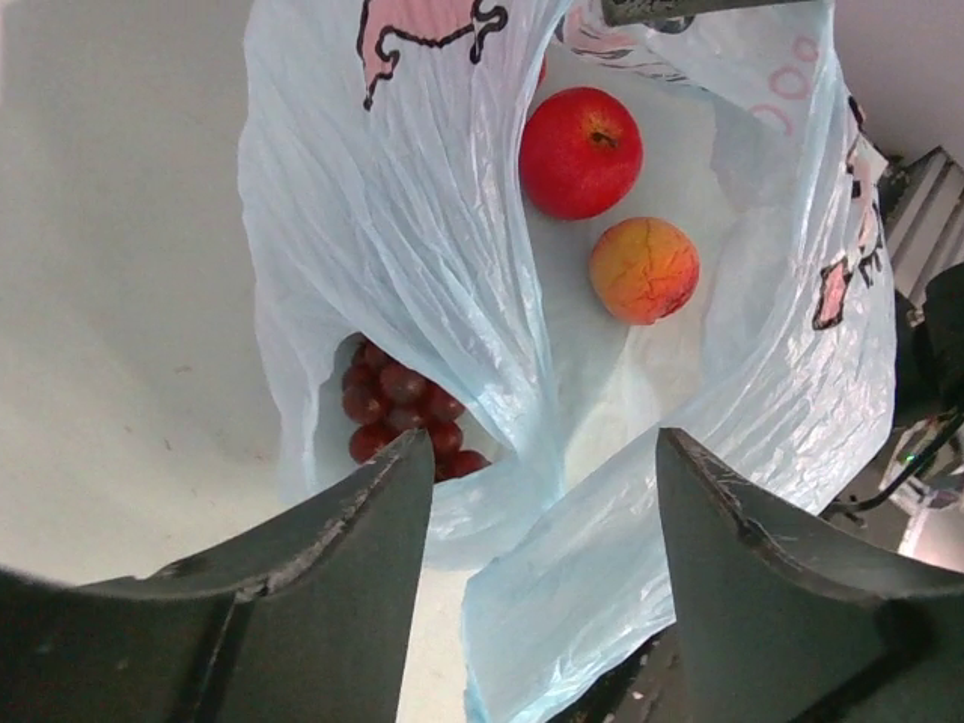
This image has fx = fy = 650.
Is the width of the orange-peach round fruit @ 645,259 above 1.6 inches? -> yep
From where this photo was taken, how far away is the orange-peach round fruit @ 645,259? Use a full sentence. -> The orange-peach round fruit @ 645,259 sits 15.0 inches from the camera.
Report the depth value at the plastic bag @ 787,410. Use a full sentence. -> The plastic bag @ 787,410 appears at a camera distance of 6.9 inches.
